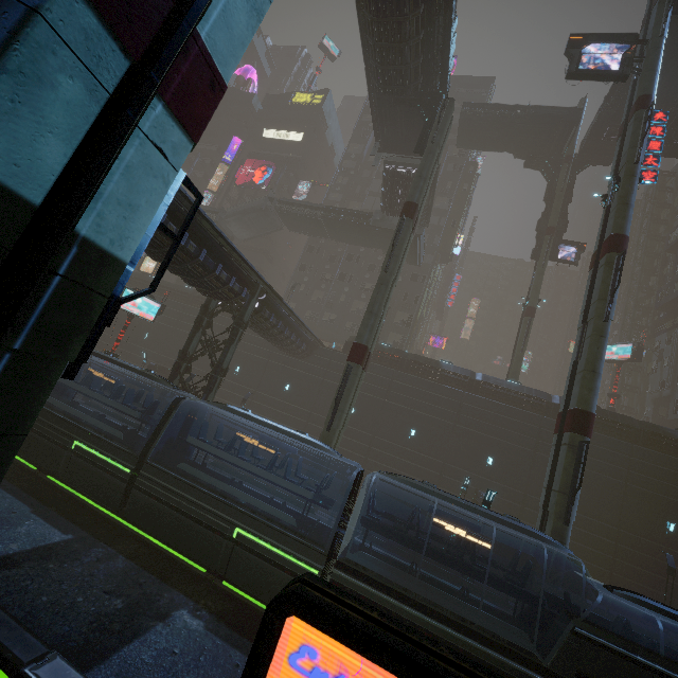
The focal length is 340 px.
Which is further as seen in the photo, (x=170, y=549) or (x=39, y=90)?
(x=170, y=549)

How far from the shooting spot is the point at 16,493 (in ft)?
45.3

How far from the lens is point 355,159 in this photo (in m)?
51.0

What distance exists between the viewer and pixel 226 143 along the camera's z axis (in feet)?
205

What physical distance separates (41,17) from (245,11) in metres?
3.13

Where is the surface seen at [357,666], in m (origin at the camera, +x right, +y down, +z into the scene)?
(0.60, 10.56, 10.91)

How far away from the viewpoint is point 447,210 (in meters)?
46.7

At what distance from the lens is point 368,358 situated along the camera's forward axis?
61.6 ft

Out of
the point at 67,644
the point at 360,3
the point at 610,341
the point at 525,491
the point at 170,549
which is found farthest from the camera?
the point at 610,341

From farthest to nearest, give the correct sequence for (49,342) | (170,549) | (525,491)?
1. (525,491)
2. (170,549)
3. (49,342)

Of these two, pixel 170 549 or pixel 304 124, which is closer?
pixel 170 549

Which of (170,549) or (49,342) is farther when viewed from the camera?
(170,549)

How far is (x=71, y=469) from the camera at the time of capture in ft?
46.3

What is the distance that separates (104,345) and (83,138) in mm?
41939

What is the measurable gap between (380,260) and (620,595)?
41.1 m

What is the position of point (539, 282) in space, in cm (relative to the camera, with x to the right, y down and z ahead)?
(1934, -546, 3266)

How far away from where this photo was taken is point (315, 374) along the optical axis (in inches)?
1249

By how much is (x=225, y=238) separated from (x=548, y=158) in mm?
37823

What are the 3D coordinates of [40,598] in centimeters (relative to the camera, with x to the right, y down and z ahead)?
(-816, 709, 928)

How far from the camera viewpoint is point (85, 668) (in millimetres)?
7832

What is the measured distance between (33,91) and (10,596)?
12.3m

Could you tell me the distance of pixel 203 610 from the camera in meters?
11.1

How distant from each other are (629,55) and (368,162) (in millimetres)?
36139
